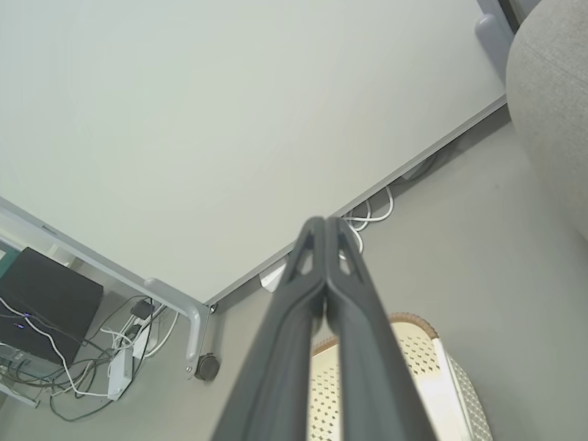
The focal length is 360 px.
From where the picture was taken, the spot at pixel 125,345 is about 55.9 inches away.
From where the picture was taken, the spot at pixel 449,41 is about 23.8 inches away.
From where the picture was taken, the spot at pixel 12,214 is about 32.7 inches away.
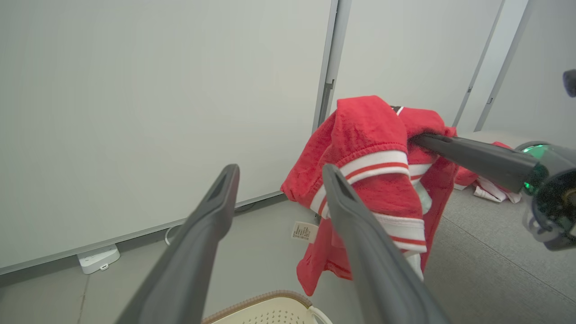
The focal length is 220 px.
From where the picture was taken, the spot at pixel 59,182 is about 18.9 inches away.
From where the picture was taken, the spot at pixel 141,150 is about 21.6 inches away.
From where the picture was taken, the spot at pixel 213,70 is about 21.9 inches away.
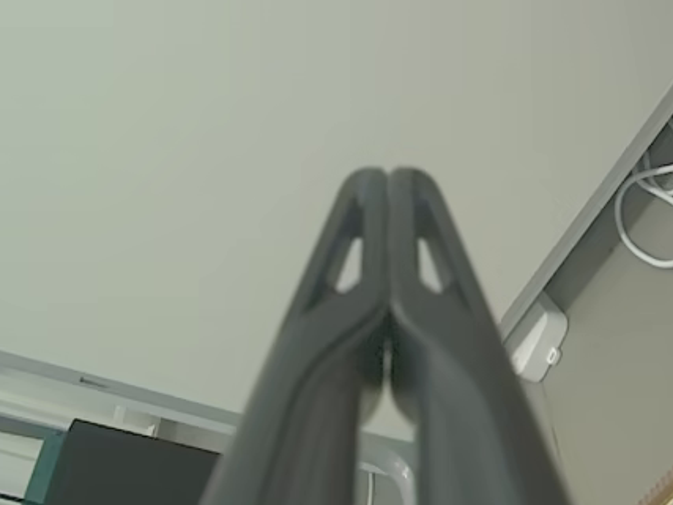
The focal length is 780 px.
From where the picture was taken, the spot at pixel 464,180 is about 31.4 inches away.
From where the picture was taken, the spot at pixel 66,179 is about 31.2 inches away.
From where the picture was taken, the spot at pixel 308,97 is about 28.9 inches away.
